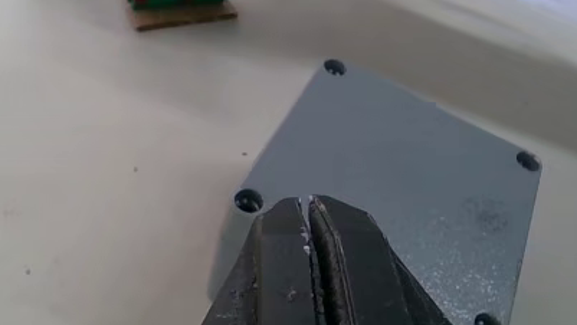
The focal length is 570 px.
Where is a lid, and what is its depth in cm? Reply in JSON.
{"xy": [394, 173], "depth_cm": 15.7}
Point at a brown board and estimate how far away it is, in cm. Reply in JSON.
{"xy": [183, 17], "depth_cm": 26.4}
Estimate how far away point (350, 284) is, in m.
0.07
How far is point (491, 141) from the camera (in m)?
0.17
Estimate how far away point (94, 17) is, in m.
0.26
